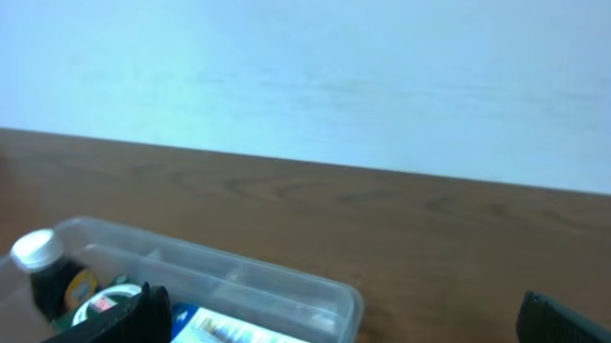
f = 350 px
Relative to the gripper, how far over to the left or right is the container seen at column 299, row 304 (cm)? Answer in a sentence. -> Taken left-right from the claw, the container seen at column 299, row 304 is located 3.8 cm left.
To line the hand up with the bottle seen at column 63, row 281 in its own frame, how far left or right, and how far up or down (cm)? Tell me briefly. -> It's 25.0 cm left and 13.2 cm down.
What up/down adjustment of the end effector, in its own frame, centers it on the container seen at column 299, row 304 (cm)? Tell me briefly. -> The gripper should go 14.2 cm down.
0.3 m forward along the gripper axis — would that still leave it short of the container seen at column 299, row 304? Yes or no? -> No.
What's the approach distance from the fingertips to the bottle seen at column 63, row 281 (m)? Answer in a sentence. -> Moving straight along its axis, the tool tip reaches the level of the bottle seen at column 63, row 281 after 0.173 m.
